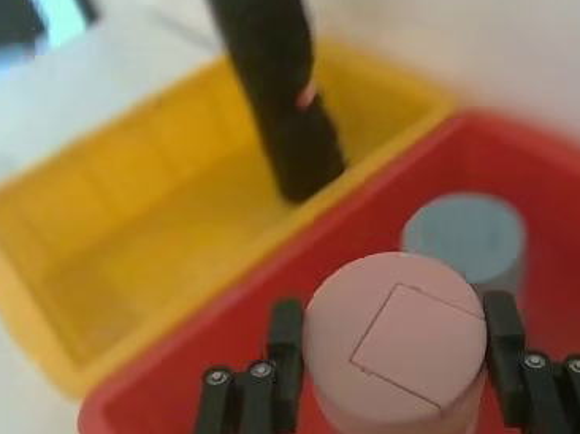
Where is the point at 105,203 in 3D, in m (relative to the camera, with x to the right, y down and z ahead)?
(-0.119, -0.009, 0.426)

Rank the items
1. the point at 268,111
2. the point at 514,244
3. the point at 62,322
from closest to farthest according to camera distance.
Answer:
the point at 514,244, the point at 268,111, the point at 62,322

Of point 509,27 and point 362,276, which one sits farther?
point 509,27

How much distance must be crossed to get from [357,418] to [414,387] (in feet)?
0.051

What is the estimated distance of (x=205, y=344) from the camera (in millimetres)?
277

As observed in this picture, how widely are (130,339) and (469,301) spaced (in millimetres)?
166

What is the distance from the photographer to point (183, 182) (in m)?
0.453

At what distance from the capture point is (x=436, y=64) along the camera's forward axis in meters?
0.365

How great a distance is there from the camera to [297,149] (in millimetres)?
376

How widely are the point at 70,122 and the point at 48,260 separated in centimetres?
18.2

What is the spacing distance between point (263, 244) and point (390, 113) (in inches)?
5.17

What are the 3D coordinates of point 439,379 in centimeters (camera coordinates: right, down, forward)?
(3.6, 3.9, 15.1)

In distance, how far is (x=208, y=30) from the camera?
1.934 feet

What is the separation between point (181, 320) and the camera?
0.911 feet

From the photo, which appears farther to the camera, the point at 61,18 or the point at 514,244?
the point at 61,18

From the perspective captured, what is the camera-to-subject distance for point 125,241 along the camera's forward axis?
1.403 ft

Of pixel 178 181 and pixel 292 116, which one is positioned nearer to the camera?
pixel 292 116

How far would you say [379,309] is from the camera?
163mm

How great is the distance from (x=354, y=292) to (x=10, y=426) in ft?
0.865

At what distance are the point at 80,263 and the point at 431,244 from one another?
0.258m

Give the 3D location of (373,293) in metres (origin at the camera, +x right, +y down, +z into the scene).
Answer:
(0.022, 0.020, 0.166)

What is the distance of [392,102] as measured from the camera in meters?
0.369

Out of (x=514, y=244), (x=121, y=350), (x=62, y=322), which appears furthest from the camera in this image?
(x=62, y=322)
